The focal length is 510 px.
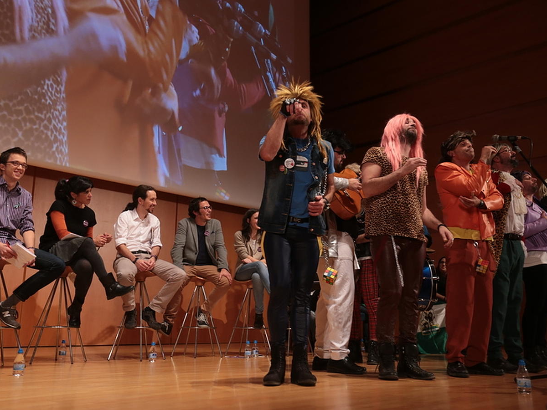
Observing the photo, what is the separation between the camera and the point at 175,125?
224 inches

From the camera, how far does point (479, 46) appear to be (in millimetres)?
6426

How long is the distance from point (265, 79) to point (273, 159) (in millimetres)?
4496

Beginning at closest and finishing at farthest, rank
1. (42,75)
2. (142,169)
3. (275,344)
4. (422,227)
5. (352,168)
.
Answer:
(275,344)
(422,227)
(352,168)
(42,75)
(142,169)

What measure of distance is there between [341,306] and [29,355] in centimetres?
282

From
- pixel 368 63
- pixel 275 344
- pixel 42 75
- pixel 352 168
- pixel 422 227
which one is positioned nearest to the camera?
pixel 275 344

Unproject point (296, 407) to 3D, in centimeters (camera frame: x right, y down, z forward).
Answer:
(8, 69, 173)

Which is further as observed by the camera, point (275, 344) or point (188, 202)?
point (188, 202)

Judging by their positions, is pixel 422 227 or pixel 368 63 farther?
pixel 368 63

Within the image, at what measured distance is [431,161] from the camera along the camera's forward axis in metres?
6.75

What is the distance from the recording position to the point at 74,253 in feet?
12.6

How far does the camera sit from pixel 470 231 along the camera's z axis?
3.15 metres

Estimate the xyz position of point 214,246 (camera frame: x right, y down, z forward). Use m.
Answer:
(-0.63, 0.44, 5.39)

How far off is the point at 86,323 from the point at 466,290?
3.97 metres

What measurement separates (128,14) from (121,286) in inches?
118

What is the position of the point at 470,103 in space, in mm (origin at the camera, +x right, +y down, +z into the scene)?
(2488, -1286, 6451)

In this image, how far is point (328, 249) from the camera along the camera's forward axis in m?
3.21

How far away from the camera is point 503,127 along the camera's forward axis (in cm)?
607

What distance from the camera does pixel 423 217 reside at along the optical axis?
3240 mm

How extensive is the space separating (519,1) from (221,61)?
366 centimetres

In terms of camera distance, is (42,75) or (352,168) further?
(42,75)

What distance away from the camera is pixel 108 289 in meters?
3.88

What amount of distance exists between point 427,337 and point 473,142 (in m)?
2.46
